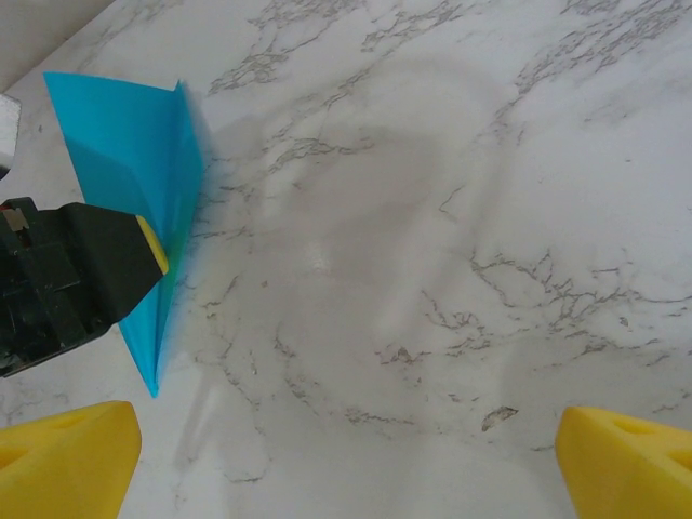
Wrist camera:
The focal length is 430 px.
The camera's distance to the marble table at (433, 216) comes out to 7.3 in.
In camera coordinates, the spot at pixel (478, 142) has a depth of 7.2 in.
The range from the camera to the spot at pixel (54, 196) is 14.0 in.
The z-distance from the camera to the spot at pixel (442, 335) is 6.8 in.
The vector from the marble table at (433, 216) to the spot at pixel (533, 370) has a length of 2.9 in.
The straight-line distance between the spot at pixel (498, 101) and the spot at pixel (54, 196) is 14.1 in.
